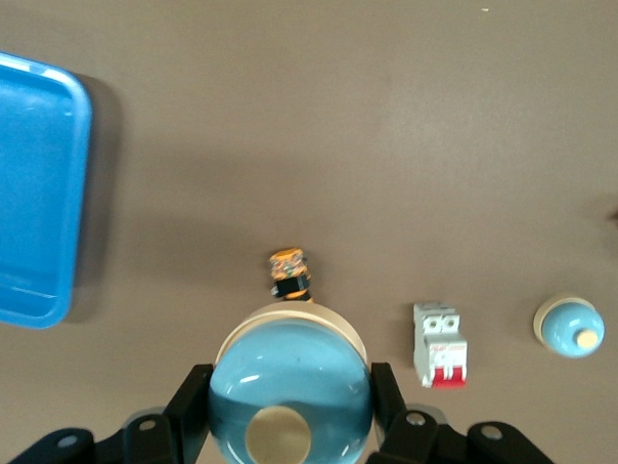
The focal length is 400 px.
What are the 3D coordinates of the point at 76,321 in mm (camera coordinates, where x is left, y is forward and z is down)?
(260, 445, 100)

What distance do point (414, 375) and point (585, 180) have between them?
0.274 m

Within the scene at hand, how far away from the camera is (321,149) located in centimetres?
39.5

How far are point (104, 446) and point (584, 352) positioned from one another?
1.473ft

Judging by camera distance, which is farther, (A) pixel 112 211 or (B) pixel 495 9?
(A) pixel 112 211

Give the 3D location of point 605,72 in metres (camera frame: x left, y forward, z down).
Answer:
(-0.284, 0.371, -0.153)

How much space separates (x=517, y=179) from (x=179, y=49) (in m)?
0.356

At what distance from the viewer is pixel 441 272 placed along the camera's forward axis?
42.0 cm

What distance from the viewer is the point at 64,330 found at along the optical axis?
0.447 meters

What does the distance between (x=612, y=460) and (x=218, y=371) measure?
0.560m

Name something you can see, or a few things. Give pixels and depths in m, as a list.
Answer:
- white circuit breaker [441, 346]: 0.370 m
- blue bell [290, 397]: 0.125 m
- tray [29, 193]: 0.411 m

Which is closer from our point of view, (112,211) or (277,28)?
(277,28)

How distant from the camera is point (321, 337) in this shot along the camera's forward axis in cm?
13.6

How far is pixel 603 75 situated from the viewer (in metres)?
0.372

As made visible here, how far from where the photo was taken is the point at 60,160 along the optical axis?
402 millimetres

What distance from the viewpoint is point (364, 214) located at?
408mm

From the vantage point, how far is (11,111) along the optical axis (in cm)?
39.3
